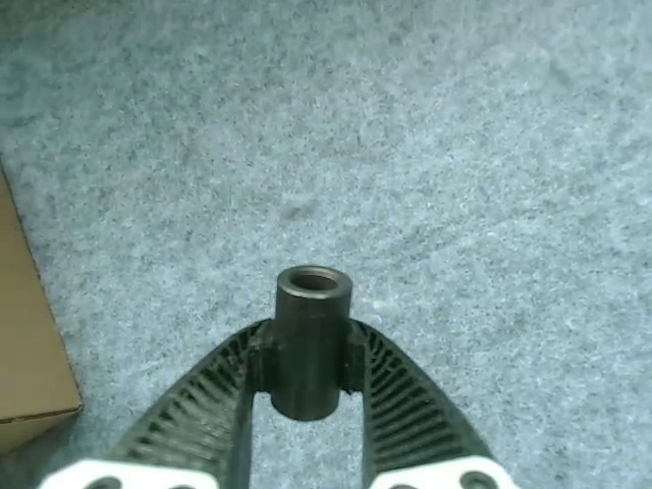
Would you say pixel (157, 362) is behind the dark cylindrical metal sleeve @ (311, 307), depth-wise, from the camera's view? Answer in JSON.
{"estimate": true}
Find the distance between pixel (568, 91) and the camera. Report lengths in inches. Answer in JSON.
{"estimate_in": 7.6}
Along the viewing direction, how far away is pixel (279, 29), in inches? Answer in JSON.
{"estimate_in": 9.0}
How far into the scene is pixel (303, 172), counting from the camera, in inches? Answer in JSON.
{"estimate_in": 8.2}
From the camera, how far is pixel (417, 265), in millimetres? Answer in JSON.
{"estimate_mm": 190}
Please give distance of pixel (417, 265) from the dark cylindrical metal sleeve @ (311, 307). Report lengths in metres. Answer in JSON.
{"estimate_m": 0.092}
